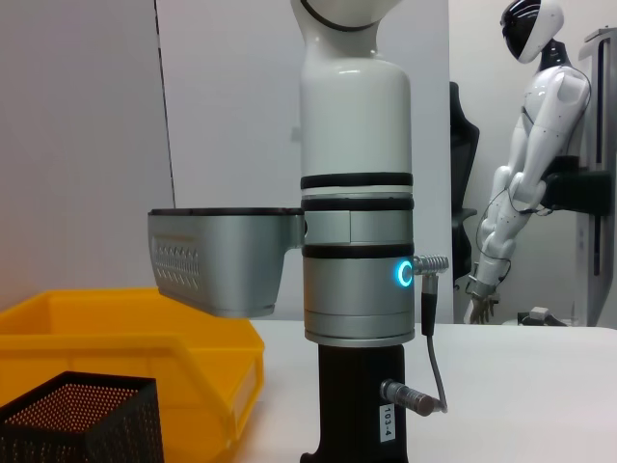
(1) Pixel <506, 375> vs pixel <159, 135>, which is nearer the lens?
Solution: Pixel <506, 375>.
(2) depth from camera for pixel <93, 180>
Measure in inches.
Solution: About 26.7 inches.
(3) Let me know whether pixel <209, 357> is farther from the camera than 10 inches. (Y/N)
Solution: Y.
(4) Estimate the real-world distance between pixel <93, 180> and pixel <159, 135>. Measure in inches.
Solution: About 7.1 inches.
